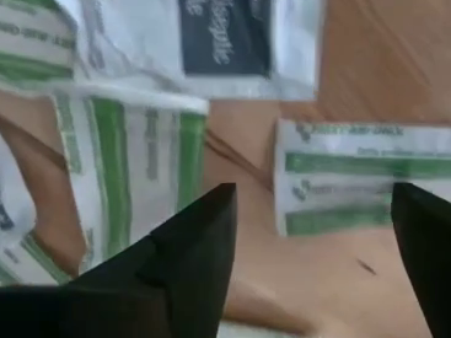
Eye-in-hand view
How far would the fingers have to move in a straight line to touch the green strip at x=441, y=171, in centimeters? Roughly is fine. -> around 4 centimeters
